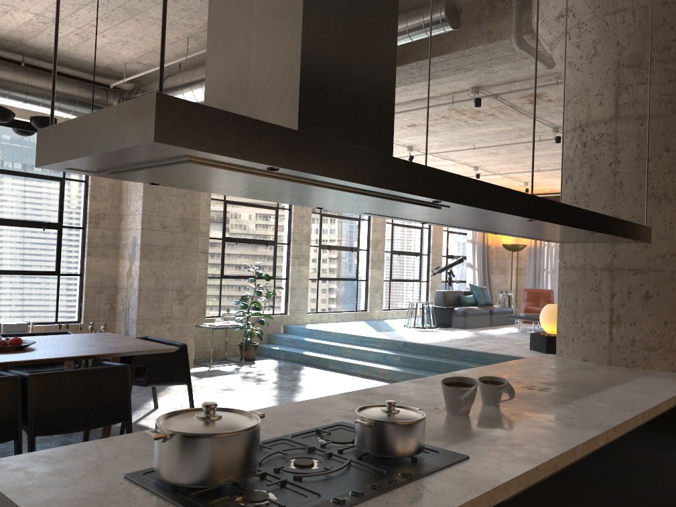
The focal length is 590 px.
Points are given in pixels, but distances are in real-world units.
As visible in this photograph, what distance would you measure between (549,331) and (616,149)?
15.9 ft

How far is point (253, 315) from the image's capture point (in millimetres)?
9318

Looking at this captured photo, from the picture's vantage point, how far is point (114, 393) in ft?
13.7

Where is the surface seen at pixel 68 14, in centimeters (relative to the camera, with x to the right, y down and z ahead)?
(-256, -227, 563)

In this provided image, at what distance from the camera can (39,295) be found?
24.7 ft

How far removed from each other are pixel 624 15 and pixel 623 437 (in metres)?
2.67

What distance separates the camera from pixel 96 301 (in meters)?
8.00

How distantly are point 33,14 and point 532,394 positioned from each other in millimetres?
5622

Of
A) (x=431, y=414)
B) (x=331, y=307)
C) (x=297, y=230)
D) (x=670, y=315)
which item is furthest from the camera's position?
(x=331, y=307)

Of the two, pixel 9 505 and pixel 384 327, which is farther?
pixel 384 327

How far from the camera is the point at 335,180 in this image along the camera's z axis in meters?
1.43

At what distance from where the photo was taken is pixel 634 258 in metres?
3.65

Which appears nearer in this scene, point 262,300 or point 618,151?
point 618,151

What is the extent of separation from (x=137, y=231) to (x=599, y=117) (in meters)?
5.99

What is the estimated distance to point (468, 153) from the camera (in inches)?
423

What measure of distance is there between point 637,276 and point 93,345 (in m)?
4.16

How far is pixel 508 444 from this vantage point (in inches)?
74.6

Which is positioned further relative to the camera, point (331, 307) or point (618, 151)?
point (331, 307)

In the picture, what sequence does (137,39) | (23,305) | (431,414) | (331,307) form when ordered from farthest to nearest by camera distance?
1. (331,307)
2. (23,305)
3. (137,39)
4. (431,414)

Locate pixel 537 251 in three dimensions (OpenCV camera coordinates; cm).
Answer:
(519, -5, 1546)

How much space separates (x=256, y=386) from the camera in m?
7.28

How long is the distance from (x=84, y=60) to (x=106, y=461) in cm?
648

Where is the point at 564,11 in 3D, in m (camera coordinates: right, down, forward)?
(1.49, -1.60, 3.92)
